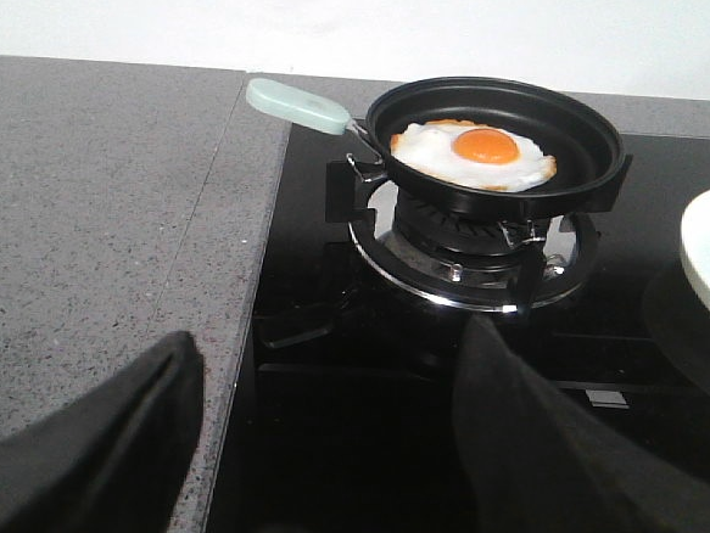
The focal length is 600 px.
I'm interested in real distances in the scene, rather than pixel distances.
Distance between the spot at pixel (272, 296) and the spot at pixel (392, 298) please
Roughly is fine.
8 centimeters

Does the spot at pixel (309, 510) appear deeper in the image than the spot at pixel (392, 298)? Reply YES or NO.
NO

What's the depth to the spot at pixel (272, 296)? Roughly is fine.
38 centimeters

Could you estimate how far the spot at pixel (18, 234) is from the camera? Roughly is fine.
42 centimeters

Give me the depth of the spot at pixel (263, 31). Roughly is fine.
63 centimeters

